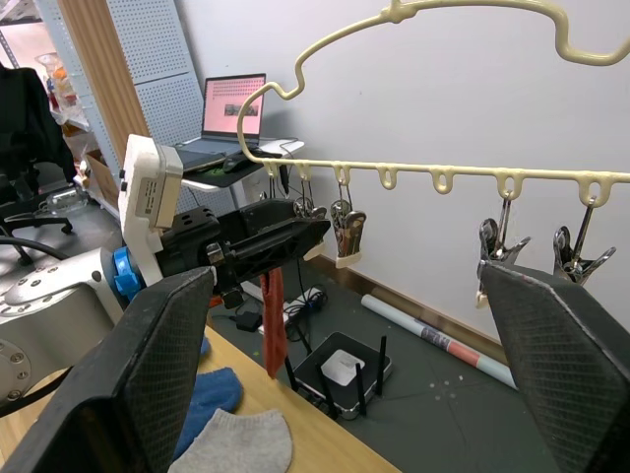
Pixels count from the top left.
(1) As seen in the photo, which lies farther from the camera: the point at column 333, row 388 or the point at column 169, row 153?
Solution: The point at column 333, row 388 sits farther back.
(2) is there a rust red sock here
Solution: yes
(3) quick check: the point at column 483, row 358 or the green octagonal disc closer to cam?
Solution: I don't see any green octagonal disc in this image.
